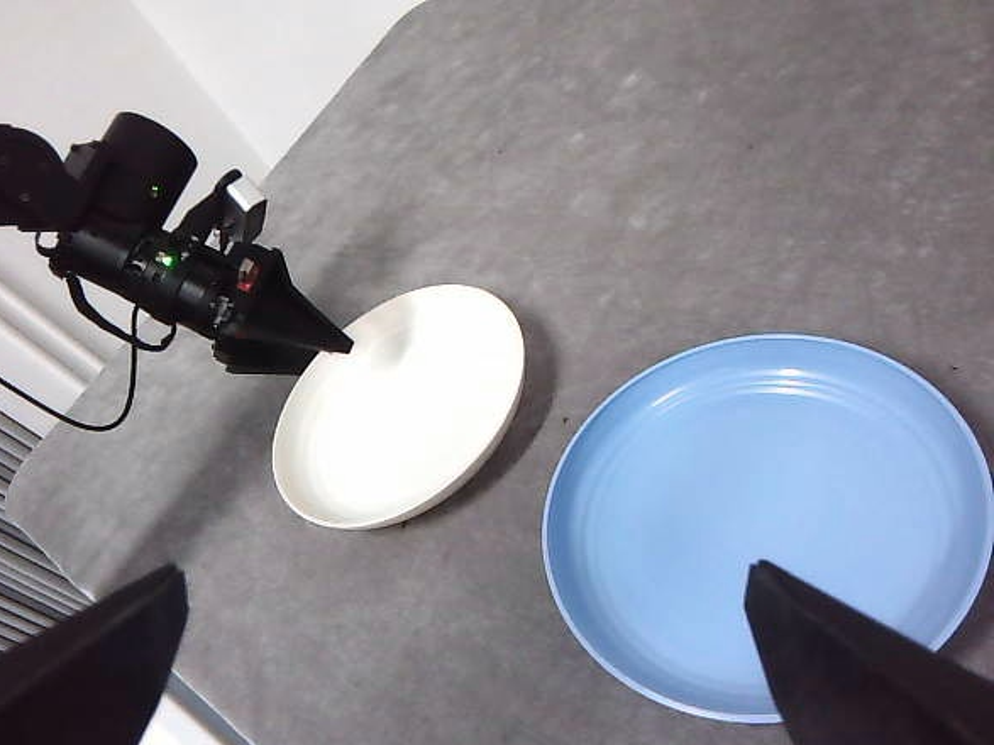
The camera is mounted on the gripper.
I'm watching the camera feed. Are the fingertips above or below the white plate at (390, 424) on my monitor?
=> below
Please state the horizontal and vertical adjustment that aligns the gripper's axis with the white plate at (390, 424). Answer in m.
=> left: 0.053, down: 0.132
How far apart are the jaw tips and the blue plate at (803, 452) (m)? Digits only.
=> 0.306
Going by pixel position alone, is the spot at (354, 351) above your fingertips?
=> yes
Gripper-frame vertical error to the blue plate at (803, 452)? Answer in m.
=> down: 0.088
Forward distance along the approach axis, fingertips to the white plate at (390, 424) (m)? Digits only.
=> 0.383
